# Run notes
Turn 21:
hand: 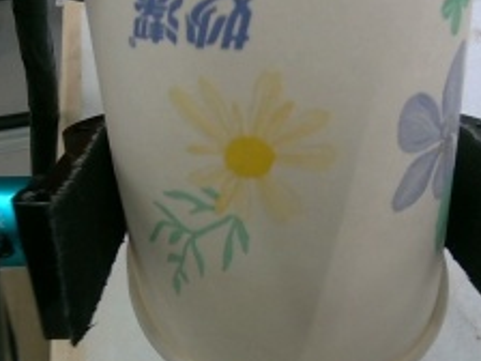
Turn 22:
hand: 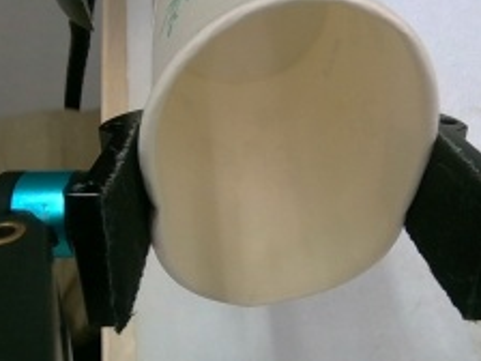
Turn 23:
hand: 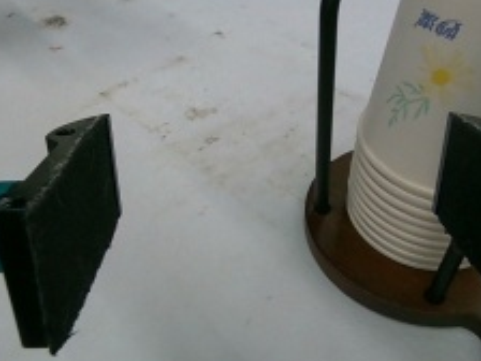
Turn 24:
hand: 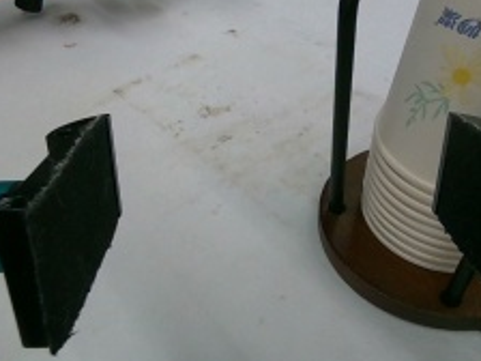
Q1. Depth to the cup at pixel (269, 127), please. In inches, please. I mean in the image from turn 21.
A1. 2.7 inches

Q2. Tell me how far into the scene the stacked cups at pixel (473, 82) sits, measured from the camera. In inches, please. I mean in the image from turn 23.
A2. 5.7 inches

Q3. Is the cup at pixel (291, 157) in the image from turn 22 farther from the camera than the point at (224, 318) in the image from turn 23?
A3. No

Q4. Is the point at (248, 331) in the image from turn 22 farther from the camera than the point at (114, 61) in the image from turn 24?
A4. No

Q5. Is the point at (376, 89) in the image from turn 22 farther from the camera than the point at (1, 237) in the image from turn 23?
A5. Yes

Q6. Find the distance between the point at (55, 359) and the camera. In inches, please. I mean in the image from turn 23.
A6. 7.5 inches

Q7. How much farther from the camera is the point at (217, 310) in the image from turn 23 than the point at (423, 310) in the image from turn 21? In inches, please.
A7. 4.2 inches

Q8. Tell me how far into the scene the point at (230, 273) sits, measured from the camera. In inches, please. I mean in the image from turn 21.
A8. 3.2 inches

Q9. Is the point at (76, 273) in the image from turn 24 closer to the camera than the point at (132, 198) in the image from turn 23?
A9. Yes

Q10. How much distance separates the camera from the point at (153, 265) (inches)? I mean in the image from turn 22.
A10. 8.5 inches

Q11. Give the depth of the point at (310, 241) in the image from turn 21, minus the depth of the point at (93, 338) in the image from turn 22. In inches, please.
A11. -10.1 inches

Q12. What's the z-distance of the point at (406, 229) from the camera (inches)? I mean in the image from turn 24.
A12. 7.6 inches

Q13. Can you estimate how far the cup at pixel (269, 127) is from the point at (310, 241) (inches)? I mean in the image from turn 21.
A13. 0.8 inches

